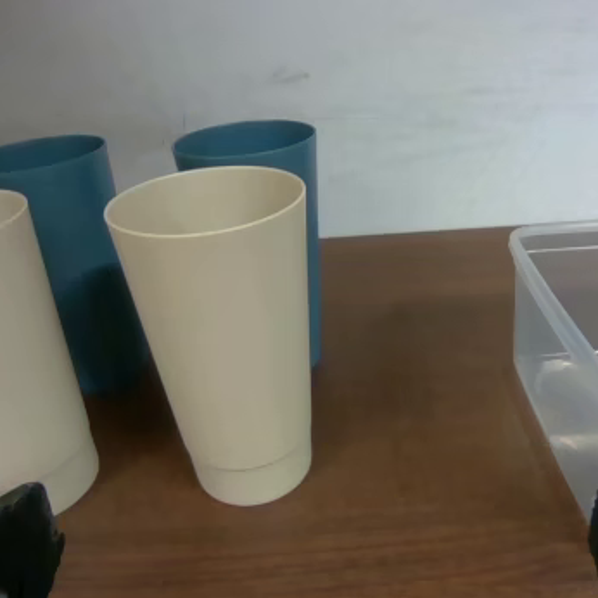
**Suppose a half-photo thumbnail must include the blue cup @ column 54, row 170. Which half, left or right, should it show? Format: JSON**
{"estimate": "left"}

**Measuring x from the photo's centre, increasing to the right, is the blue cup @ column 54, row 170's horizontal error positive or negative? Format: JSON**
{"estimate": "negative"}

